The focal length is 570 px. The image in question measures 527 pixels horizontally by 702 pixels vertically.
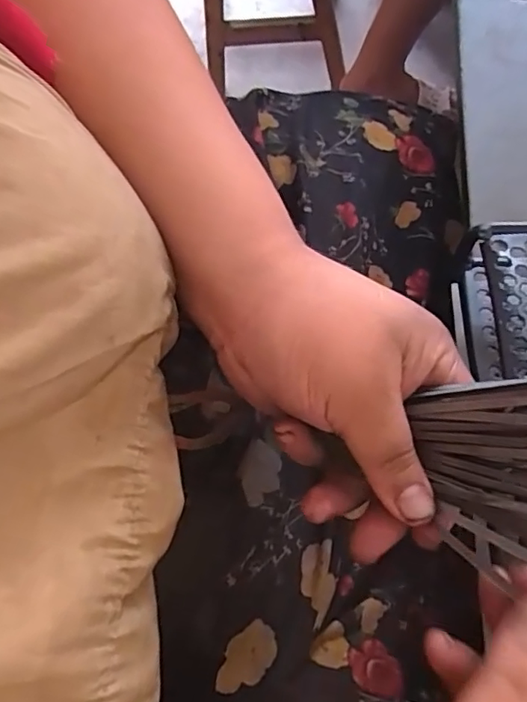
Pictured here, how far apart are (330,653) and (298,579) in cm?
8.3

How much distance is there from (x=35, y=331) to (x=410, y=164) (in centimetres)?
40.5

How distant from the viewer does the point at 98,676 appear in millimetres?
191

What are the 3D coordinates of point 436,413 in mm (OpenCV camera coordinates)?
(67, 24, 207)

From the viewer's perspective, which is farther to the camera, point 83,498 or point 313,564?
point 313,564

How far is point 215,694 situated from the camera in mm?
284

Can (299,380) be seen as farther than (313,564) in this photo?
No

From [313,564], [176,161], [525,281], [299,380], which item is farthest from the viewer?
[313,564]

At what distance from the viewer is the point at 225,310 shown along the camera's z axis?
226 mm

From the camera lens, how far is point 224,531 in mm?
286

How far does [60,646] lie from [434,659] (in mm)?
124

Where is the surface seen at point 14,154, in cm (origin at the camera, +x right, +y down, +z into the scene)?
(-6.8, -5.5, 17.1)

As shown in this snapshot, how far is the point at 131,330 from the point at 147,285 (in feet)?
0.06

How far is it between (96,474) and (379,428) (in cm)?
10.2

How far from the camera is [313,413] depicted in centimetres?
20.8

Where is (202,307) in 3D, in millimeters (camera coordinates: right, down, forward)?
(-22, -17, 235)

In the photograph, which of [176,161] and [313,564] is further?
[313,564]

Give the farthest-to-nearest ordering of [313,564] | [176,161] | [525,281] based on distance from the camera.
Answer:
[313,564] > [525,281] > [176,161]

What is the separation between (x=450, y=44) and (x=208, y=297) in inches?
38.80

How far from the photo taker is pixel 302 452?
23.8cm

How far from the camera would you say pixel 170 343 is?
0.804 feet

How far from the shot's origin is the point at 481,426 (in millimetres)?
195

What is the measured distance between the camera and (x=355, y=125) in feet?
1.57
